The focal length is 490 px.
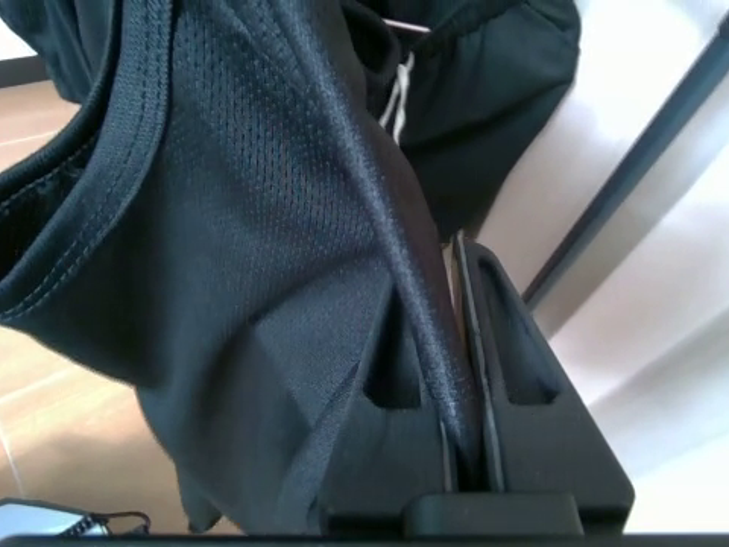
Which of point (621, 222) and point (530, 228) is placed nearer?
point (621, 222)

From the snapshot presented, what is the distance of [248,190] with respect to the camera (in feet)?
0.467

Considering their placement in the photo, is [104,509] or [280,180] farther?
[104,509]

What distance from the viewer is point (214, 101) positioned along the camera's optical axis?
5.21 inches

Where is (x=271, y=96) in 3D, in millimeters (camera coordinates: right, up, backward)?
(-24, 46, -129)

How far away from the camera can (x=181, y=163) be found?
0.472 ft

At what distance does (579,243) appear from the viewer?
41.9 cm

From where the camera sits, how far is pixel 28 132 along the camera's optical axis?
152.2 cm

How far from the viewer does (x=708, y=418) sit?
0.540m

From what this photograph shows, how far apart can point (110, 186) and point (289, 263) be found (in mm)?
56

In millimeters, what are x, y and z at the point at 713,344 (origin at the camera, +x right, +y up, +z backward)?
(424, -86, -552)

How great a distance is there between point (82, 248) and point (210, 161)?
0.163 ft

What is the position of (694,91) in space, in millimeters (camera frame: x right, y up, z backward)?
(212, 117, -292)

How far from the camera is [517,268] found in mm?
773

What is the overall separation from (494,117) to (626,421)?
485 millimetres

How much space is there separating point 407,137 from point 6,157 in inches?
54.35

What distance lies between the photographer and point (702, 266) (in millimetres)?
527

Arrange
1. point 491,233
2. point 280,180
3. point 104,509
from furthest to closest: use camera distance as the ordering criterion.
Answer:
point 104,509
point 491,233
point 280,180

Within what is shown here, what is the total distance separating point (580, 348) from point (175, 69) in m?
0.723

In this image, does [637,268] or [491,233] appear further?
[491,233]

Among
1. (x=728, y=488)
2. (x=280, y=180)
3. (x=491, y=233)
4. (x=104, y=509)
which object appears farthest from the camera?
(x=104, y=509)

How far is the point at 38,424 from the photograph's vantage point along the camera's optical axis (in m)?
1.079
